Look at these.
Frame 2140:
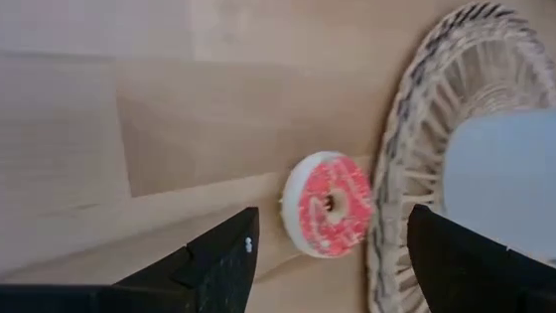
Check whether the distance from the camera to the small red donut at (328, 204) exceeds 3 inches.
yes
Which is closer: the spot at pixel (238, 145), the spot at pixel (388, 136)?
the spot at pixel (238, 145)
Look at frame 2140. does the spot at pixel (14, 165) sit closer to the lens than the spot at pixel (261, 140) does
yes
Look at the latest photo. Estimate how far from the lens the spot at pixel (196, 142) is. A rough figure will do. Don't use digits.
five inches
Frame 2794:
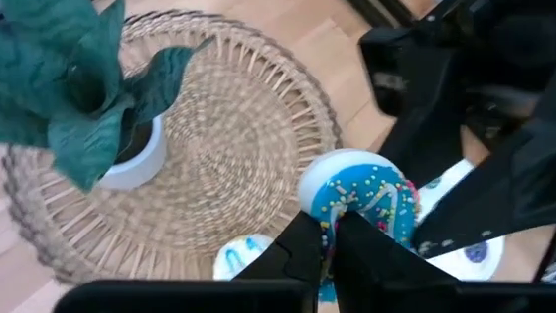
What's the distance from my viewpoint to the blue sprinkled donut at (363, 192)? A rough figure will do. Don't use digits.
four inches
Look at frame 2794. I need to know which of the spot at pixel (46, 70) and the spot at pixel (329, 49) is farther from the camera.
the spot at pixel (329, 49)
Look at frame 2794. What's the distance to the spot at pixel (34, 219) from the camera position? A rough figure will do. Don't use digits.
thirteen inches
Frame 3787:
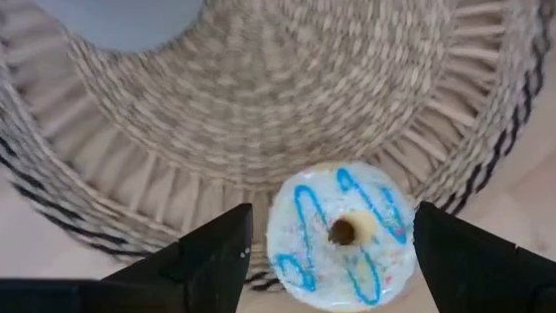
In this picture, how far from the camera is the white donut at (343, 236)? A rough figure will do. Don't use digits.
seven inches
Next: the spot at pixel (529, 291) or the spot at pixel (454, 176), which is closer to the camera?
the spot at pixel (529, 291)
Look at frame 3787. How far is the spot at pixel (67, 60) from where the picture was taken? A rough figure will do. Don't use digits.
eight inches
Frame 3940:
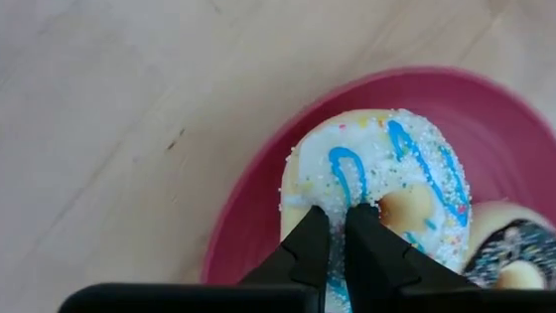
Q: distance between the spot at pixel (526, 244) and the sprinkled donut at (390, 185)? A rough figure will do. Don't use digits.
four inches
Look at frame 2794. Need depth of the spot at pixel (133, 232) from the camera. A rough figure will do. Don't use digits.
fourteen inches
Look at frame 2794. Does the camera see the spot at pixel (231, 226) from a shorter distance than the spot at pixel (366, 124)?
yes
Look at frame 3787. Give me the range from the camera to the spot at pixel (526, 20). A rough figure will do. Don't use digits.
eight inches
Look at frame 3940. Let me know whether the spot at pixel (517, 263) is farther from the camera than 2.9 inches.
yes
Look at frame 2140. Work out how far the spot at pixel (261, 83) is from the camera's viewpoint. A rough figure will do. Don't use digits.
five inches
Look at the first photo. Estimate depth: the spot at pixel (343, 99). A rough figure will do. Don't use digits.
six inches
